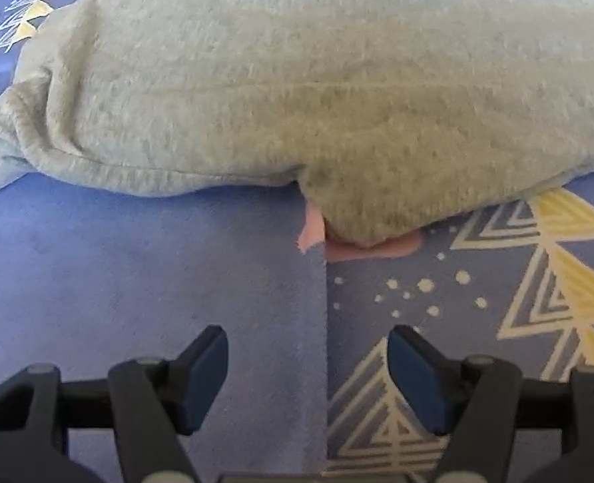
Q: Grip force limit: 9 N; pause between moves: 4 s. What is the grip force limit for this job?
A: The grip force limit is 9 N.
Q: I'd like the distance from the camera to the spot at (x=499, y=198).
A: 7.9 inches
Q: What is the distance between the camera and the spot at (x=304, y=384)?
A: 7.0 inches
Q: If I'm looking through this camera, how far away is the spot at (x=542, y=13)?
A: 10.4 inches
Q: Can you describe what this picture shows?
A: A dark two-fingered gripper is held over blue fabric with triangle patterns on one side, and a rumpled grey cloth lies across the top.
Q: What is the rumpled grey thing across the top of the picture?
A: A piece of grey fabric
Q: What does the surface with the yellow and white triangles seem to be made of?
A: It seems to be made of woven fabric.
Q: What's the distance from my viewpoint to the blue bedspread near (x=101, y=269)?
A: 8.7 inches
